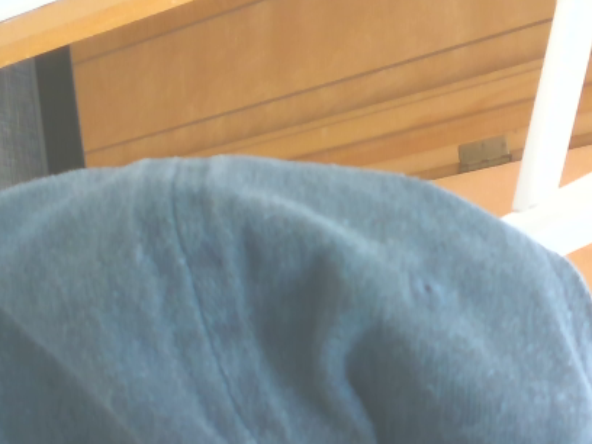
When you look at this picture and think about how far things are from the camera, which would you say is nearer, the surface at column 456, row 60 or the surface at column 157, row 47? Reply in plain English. Closer: the surface at column 456, row 60
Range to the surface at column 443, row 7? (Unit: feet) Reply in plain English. Around 5.0 ft.
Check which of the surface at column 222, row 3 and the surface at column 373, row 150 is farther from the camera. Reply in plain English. The farther one is the surface at column 222, row 3.
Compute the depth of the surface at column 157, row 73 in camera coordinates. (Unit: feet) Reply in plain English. 6.5 ft.
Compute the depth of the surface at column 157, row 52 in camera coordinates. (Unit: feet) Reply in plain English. 6.6 ft, roughly.
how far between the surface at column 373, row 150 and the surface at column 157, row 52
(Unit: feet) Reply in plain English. Close to 2.2 ft.
